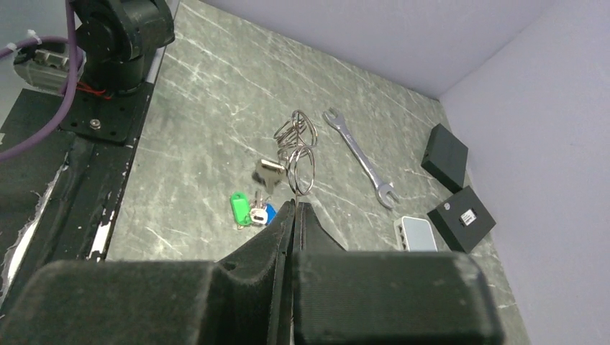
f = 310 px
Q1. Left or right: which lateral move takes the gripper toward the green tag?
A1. left

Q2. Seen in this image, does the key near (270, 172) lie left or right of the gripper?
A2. left

